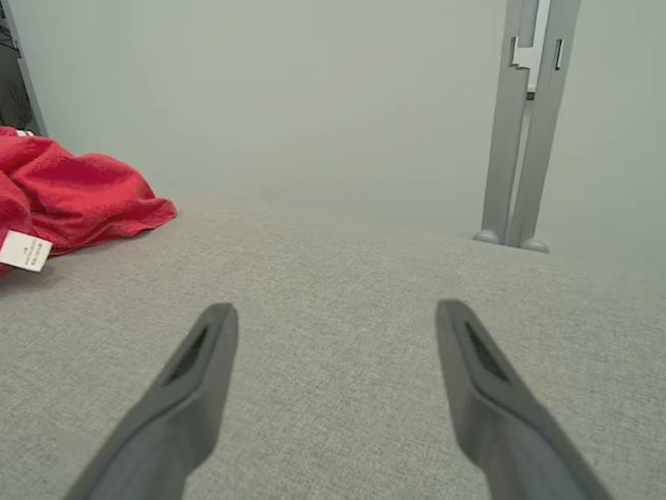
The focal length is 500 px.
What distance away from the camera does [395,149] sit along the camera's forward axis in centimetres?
78.1

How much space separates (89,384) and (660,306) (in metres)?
0.377

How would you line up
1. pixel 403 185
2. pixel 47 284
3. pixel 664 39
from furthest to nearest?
pixel 403 185, pixel 664 39, pixel 47 284

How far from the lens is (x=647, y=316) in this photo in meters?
0.333

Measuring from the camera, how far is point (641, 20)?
0.580m

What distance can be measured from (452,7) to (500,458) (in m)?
0.693

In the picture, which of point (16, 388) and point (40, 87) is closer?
point (16, 388)

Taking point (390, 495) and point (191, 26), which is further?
point (191, 26)

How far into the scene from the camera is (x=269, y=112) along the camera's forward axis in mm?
855

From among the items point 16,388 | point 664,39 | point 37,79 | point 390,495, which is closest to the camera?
point 390,495

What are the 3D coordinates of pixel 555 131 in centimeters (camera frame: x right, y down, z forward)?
(29.0, -15.3, 66.8)

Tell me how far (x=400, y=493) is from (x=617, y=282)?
25.8 cm

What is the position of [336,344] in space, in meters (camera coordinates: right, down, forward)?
(0.002, 0.059, 0.308)

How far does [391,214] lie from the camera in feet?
2.710

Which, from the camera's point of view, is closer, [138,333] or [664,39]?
[138,333]

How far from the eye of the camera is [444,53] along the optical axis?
2.273 feet

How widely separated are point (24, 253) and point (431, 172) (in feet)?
1.842

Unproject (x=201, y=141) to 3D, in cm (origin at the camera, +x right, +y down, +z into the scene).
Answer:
(-24.7, -20.4, 94.8)

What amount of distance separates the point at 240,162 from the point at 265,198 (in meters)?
0.080

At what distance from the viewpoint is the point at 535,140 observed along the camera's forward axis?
0.683m

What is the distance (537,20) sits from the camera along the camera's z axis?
24.84 inches

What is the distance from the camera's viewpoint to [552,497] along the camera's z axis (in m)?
0.065

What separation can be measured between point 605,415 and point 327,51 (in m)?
0.655
